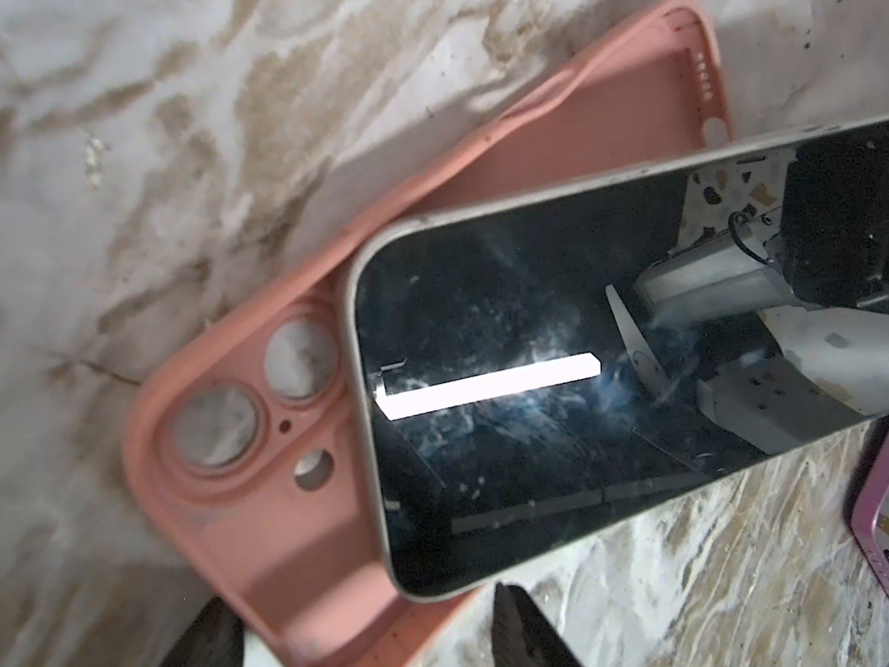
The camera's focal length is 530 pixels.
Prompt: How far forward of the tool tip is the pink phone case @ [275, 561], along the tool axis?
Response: Close to 0.3 in.

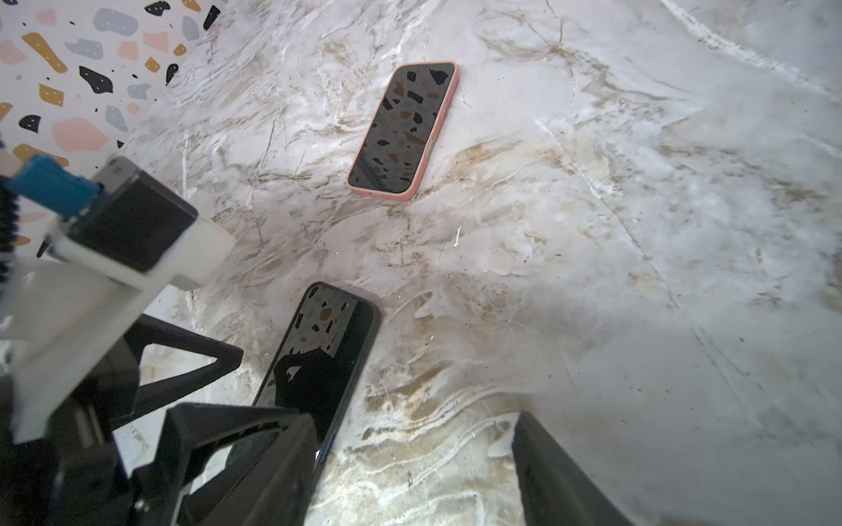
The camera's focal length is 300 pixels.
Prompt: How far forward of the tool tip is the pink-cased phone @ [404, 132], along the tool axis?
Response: Close to 9.5 in.

